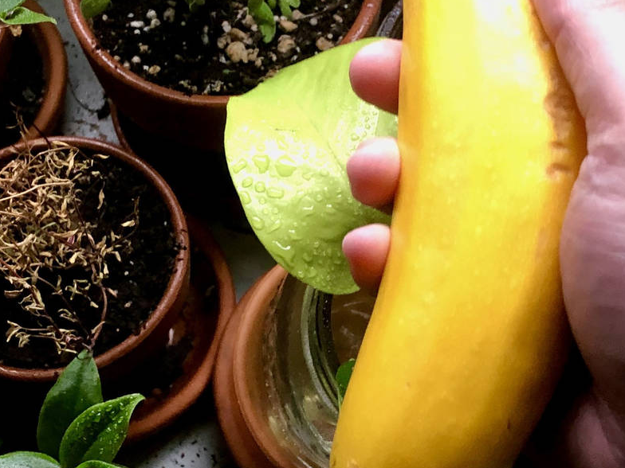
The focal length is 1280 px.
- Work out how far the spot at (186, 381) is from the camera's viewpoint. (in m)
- Roughly 0.541 m.
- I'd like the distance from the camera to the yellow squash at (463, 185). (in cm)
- 34.8 cm.
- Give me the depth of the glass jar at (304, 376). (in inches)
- 19.8 in or so.
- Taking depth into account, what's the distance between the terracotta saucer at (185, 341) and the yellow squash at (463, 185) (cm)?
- My estimate is 23.5 cm.
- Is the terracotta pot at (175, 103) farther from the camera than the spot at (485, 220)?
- yes
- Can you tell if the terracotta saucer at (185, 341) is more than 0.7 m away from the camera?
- no
